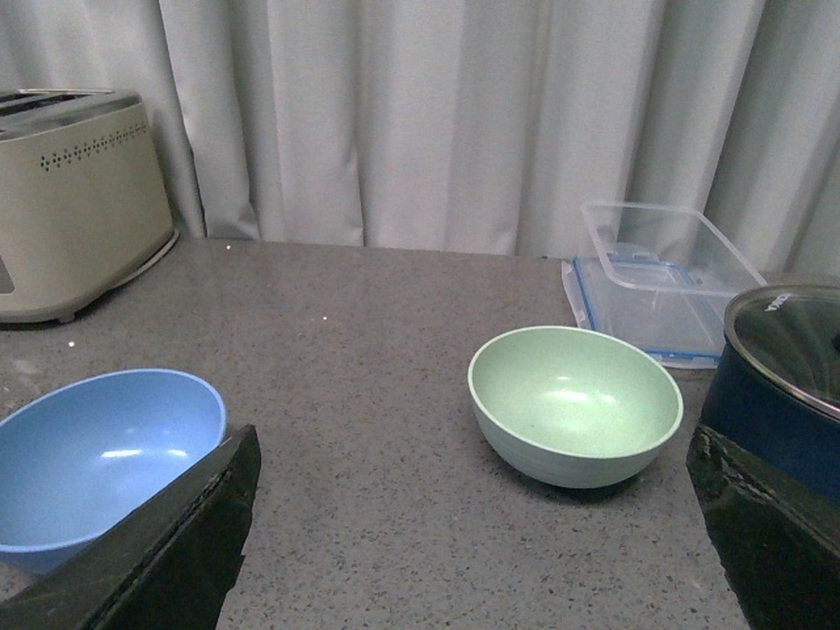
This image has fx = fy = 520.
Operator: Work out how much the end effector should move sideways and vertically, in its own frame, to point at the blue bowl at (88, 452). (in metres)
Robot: 0.230 m to the left, 0.178 m down
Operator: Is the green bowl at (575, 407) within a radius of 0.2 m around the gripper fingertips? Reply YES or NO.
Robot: NO
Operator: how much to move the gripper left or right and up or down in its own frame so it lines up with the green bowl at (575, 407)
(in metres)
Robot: 0.108 m to the right, 0.184 m down
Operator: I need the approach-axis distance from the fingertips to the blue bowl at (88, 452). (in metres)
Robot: About 0.178 m
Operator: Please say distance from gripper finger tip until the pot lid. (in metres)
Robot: About 0.357 m
